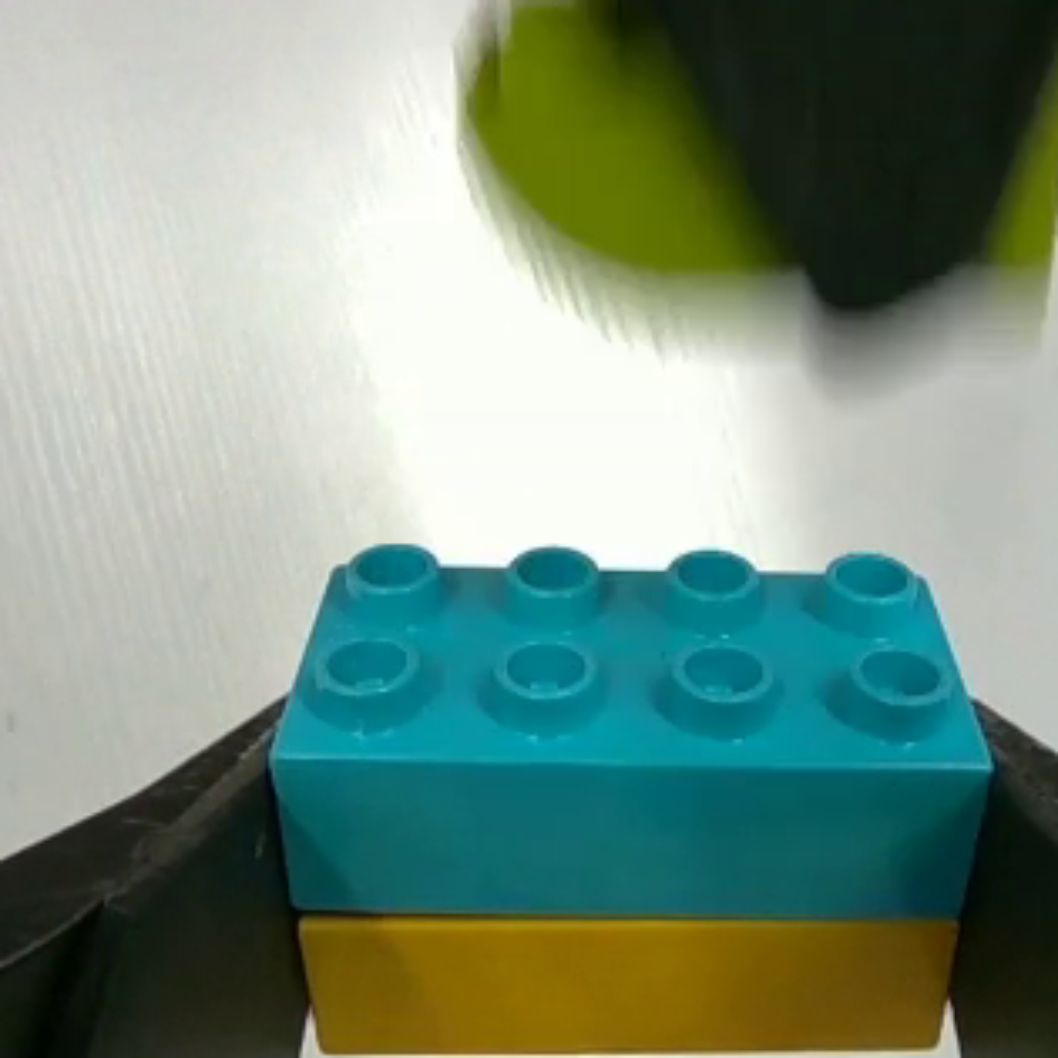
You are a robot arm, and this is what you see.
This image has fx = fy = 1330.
What would you say the width of the teal rectangular studded plastic brick @ (710, 737) is? I need it in mm. Number only.
35
